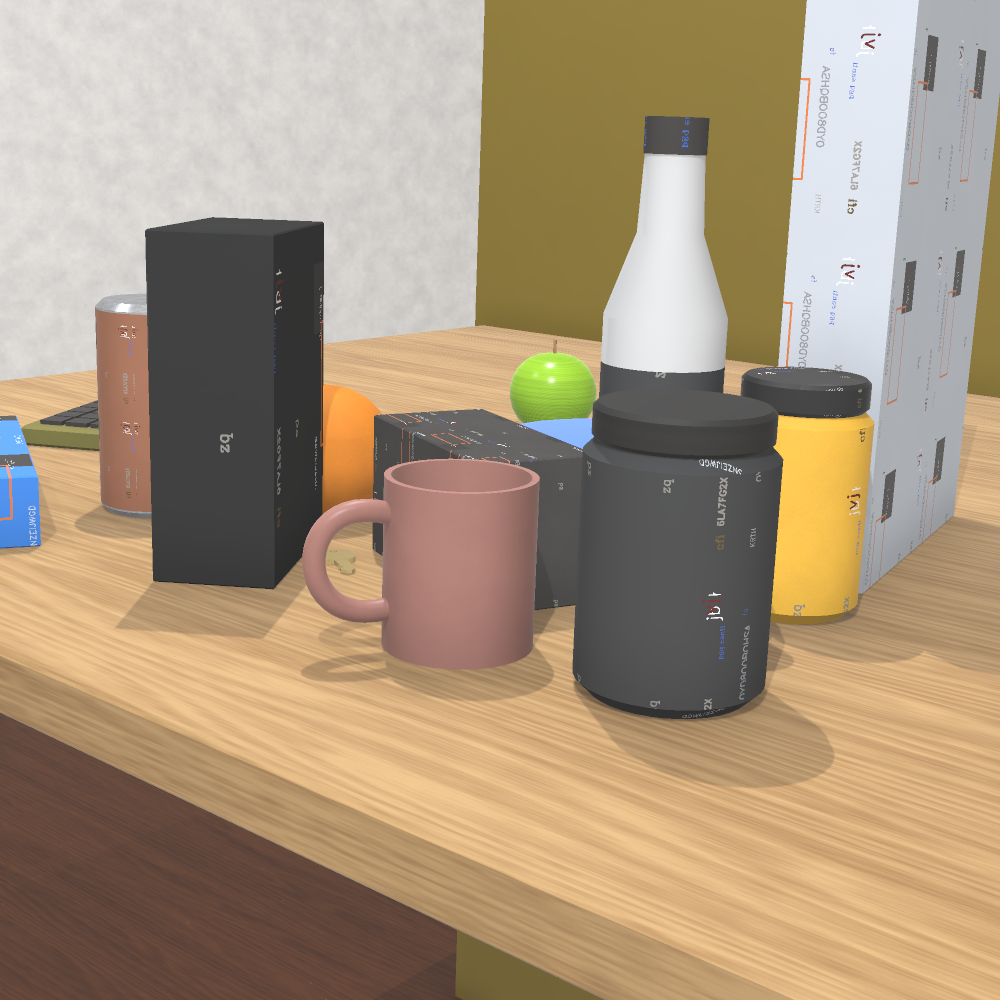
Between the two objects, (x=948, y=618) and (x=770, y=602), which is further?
(x=948, y=618)

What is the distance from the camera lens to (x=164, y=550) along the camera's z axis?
738mm

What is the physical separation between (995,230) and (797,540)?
0.770 metres

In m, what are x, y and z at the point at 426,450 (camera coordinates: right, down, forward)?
(-0.036, -0.024, 0.736)

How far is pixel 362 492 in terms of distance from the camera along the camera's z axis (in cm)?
85.3

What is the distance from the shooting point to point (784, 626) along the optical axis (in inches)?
27.88

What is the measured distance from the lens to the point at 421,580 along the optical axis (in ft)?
2.071

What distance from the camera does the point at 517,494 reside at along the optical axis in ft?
2.063

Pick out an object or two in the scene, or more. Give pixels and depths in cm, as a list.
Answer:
- mug (443, 562): 62.6 cm
- key (341, 560): 78.2 cm

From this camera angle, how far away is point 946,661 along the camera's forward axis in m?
0.668

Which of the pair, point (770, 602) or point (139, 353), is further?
point (139, 353)

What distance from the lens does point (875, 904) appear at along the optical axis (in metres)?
0.452

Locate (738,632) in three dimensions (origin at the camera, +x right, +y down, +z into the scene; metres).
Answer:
(0.092, 0.051, 0.583)

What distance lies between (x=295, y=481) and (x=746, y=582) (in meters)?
0.277

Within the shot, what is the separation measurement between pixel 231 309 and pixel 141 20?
12.167ft

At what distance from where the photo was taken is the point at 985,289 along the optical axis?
1.367 meters

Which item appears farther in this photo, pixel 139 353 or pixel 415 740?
pixel 139 353
